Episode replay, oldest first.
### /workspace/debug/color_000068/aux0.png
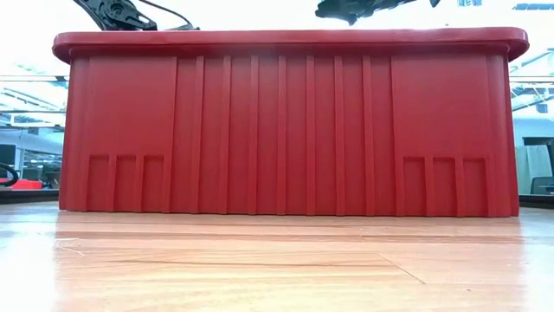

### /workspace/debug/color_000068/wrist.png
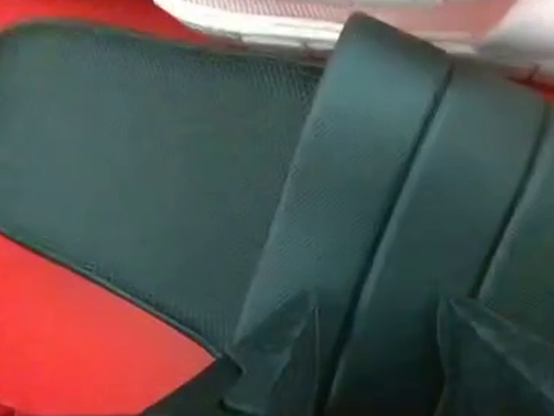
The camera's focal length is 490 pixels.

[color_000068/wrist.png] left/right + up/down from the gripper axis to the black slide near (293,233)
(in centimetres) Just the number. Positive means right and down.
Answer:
-1.8, -1.7
